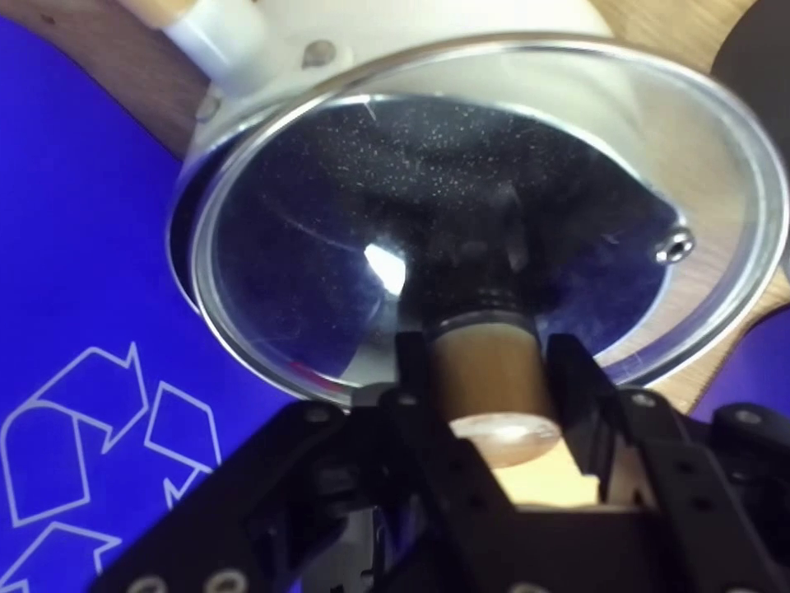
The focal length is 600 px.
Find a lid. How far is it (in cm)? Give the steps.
Location: (545, 157)
Endpoints: (193, 235), (786, 192)
Apparent size = sqrt((786 - 193)^2 + (235 - 192)^2) = 595 px
Actual size ≈ 15.4 cm
Depth = focal length * actual size / apparent size = 600 * 15.4 / 595 = 15.5 cm
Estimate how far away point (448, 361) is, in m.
0.165
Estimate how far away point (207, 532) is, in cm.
8.8
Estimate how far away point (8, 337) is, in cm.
17.9
